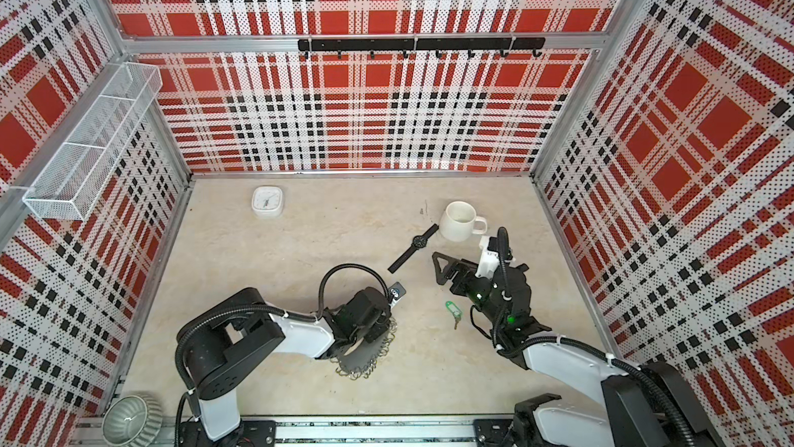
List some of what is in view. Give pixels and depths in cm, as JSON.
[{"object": "green tagged key", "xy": [454, 310], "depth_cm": 93.1}, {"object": "silver keyring with chain", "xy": [355, 368], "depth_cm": 83.8}, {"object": "black hook rail", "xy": [406, 45], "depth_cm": 91.6}, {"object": "black wrist watch", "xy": [419, 242], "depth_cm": 106.5}, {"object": "white wire mesh basket", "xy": [63, 190], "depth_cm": 69.0}]
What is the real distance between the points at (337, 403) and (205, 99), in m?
0.877
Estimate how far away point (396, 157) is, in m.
1.279
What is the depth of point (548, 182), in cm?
122.8
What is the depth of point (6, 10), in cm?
63.4
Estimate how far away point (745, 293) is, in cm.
62.5
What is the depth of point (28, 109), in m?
0.673
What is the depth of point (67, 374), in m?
0.750
